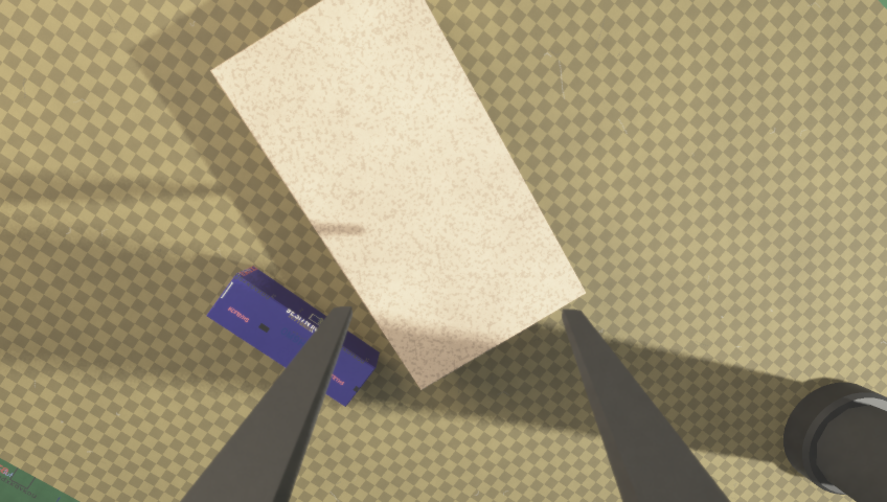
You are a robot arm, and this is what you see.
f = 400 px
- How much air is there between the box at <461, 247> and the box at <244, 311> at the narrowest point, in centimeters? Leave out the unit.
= 2.5
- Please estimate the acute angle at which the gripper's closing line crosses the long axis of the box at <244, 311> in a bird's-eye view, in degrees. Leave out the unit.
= 37
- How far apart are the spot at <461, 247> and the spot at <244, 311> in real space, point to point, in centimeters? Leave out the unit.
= 15.1
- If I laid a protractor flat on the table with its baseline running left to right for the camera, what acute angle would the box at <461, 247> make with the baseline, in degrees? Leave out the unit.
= 59
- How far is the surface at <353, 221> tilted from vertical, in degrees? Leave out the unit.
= 90
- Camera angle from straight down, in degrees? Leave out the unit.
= 9
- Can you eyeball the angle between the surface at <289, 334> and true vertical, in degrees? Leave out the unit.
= 90
